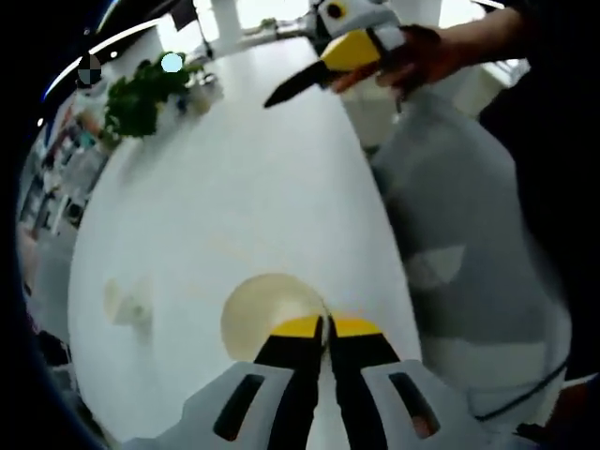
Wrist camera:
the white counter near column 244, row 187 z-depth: 32 cm
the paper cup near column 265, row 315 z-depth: 11 cm
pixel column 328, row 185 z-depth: 31 cm
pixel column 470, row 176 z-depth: 19 cm
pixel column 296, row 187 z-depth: 31 cm
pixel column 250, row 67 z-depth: 70 cm
